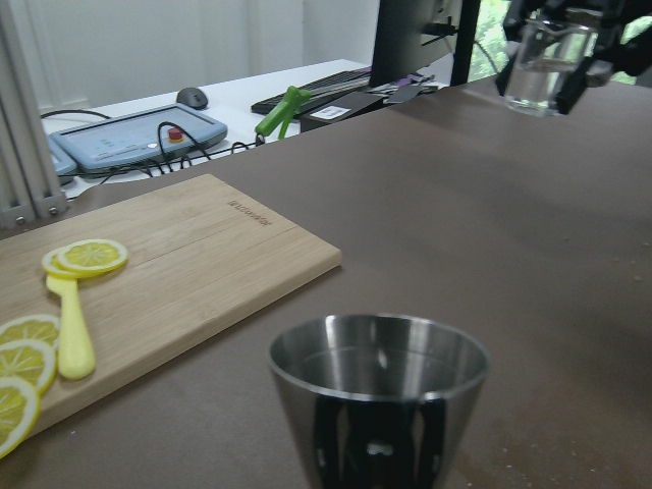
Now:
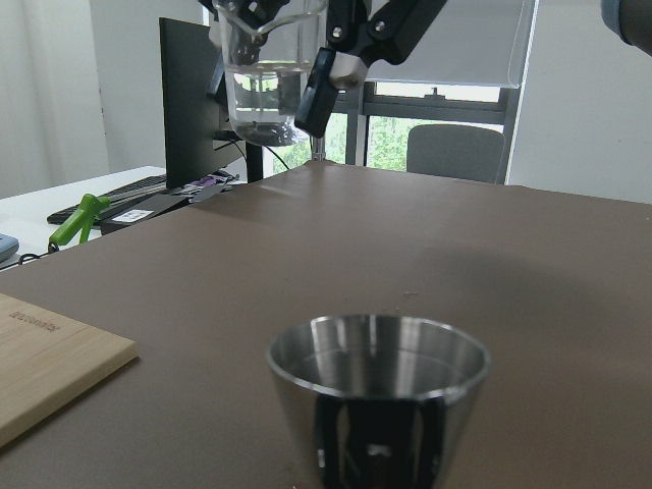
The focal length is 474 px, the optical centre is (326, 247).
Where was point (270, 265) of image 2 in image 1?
[476, 185]
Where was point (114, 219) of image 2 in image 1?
[312, 115]
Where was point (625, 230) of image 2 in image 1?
out of view
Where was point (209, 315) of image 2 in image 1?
[410, 233]
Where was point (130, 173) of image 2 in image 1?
[325, 66]
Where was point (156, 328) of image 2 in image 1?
[357, 238]
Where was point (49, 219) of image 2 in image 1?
[253, 108]
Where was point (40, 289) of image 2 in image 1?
[251, 180]
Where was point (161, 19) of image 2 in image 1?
out of view
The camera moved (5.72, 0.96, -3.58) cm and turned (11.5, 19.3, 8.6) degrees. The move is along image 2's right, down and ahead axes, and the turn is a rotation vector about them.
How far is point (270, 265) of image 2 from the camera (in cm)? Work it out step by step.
Match in image 1: (476, 185)
Lens distortion: small
Corrected for the turn = (476, 185) rotated by (-11.5, -19.3, -8.6) degrees = (308, 273)
Shift in x = 308 - 270 = 38 px
Pixels from centre = 308 - 326 = -18 px
Depth = (focal length · move right - pixels from centre · move ahead) / shift = (474 · 5.72 - (-18) · (-3.58)) / 38 = (2711.28 - 64.44) / 38 = 2646.84 / 38 = 69.7 cm
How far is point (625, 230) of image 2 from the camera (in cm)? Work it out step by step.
Match in image 1: out of view, so can't triangulate
Depth ≈ 91.4 cm
